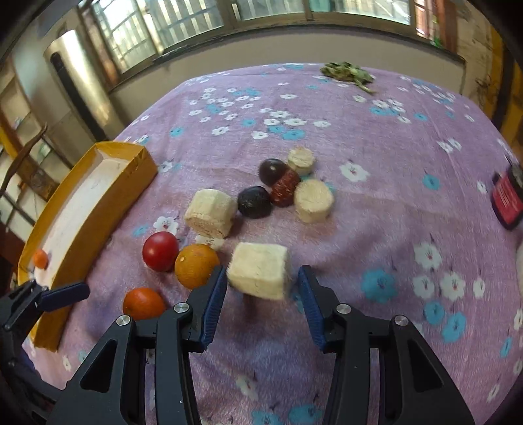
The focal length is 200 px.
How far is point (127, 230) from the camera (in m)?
0.186
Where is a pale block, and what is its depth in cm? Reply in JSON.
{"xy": [260, 274], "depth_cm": 10.3}
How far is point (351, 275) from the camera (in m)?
0.118
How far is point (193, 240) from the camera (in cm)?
15.9
